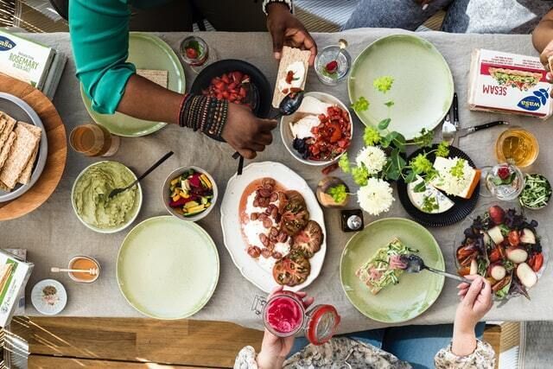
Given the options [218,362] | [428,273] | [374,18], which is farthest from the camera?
[218,362]

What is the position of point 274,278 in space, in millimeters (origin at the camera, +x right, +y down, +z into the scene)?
(-6, 271, 1417)

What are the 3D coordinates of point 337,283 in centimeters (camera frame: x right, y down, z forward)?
(18, 29, 145)

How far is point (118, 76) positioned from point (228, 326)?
1.35 meters

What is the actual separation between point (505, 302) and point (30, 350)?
2012 mm

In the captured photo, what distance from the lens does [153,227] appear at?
147 centimetres

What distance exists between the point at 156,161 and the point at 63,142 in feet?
0.86

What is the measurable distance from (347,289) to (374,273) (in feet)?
0.29

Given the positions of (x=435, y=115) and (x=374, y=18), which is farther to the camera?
(x=374, y=18)

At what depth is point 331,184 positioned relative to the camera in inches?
55.4

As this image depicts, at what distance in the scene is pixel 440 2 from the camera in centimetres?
179

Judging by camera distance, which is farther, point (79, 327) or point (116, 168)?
point (79, 327)

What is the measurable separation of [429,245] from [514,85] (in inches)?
20.8

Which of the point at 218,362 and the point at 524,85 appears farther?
the point at 218,362

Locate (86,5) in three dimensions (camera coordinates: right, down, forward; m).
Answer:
(-0.44, -0.41, 1.14)

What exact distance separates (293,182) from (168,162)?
1.25ft

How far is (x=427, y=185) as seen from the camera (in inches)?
55.0

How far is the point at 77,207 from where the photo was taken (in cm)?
144

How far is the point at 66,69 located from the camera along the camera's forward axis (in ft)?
4.89

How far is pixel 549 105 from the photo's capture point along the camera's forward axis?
56.5 inches

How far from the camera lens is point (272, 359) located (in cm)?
138

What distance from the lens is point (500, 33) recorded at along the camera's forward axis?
1.66 m

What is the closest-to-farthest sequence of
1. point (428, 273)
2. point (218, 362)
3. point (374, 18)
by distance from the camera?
point (428, 273) < point (374, 18) < point (218, 362)
